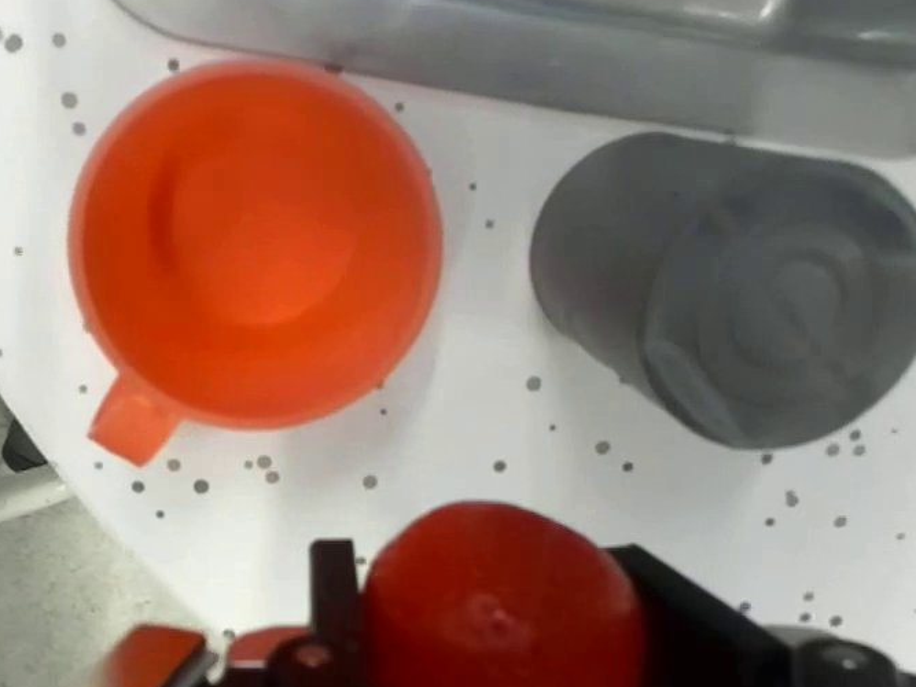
Question: If the arm swaps the places of the orange cup at pixel (268,241) and the red ball, which way does the red ball travel in the image, left or right?
Answer: left

Question: Which vertical edge of the frame is not the closest one to the orange cup at pixel (268,241), right or left?
Answer: right

Question: Would the horizontal pixel coordinate of the centre be larger than that of the dark grey cup at pixel (761,289)?
Answer: no

Question: Which way could the dark grey cup at pixel (761,289) slide in the image and risk hitting the red ball, left or right?
Answer: left

